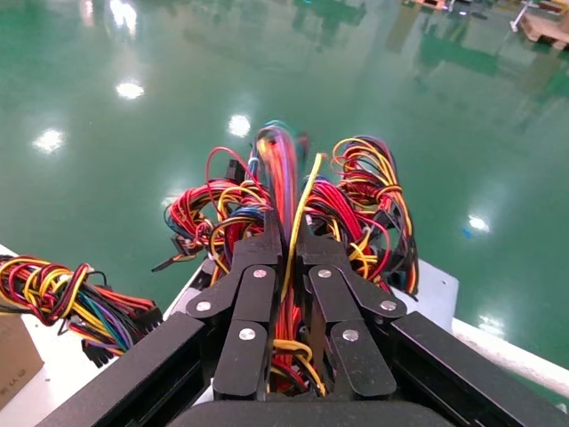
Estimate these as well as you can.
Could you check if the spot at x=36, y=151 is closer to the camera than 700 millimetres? no
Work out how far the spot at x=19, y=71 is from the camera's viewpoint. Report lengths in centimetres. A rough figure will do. 209 centimetres
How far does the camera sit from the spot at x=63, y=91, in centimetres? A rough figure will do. 205 centimetres
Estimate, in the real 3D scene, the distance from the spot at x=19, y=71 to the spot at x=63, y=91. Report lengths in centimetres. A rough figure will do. 32 centimetres
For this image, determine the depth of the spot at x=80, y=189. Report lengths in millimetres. 1585 millimetres
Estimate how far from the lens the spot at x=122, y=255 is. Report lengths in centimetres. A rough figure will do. 141 centimetres
